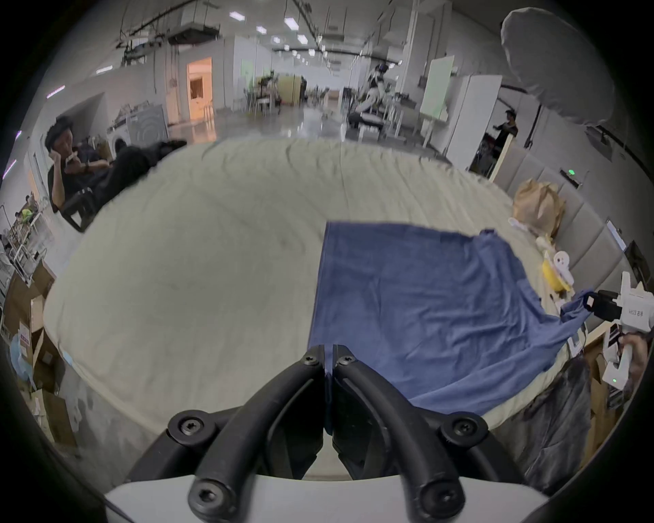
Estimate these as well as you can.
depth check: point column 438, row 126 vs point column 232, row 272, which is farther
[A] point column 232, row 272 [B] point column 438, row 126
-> B
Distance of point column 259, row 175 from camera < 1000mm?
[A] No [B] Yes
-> B
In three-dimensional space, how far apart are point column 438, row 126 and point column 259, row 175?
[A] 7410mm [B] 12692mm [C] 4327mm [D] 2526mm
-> C
